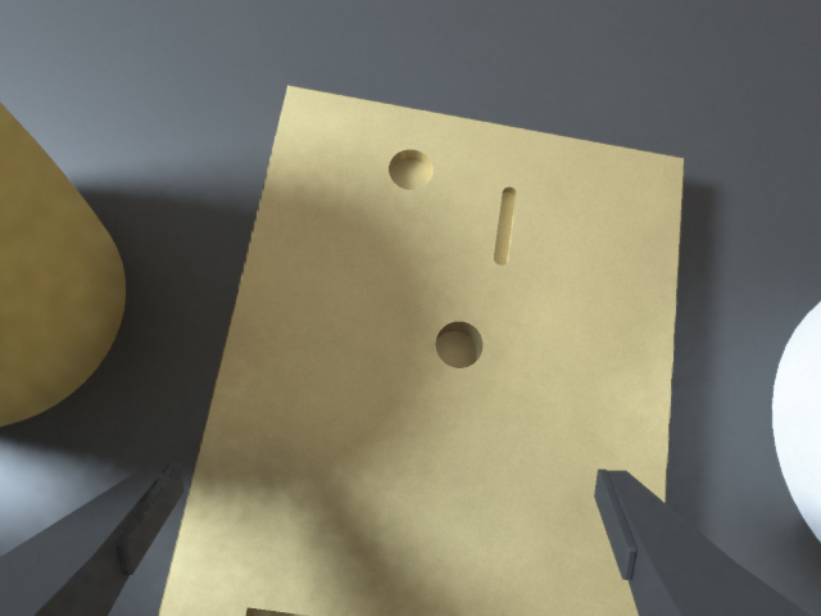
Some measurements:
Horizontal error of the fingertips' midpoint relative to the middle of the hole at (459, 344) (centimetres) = 4
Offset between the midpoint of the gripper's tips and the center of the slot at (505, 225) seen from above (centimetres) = 7
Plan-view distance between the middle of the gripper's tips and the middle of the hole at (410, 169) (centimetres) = 8
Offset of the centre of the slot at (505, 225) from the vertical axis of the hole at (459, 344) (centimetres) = 4
